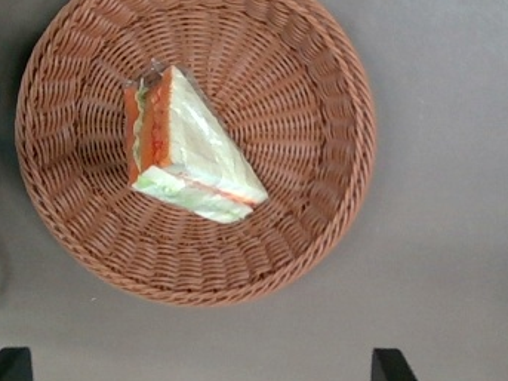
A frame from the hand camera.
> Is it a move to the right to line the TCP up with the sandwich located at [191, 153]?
No.
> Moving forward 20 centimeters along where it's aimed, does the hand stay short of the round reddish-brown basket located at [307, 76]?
Yes.
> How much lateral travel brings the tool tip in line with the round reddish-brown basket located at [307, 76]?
Right 6.4 centimeters.
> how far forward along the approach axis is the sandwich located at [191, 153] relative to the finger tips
Approx. 25.8 centimeters.
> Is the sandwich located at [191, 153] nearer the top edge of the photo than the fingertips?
Yes.
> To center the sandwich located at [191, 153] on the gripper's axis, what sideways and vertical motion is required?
Left 2.8 centimeters; up 2.4 centimeters.
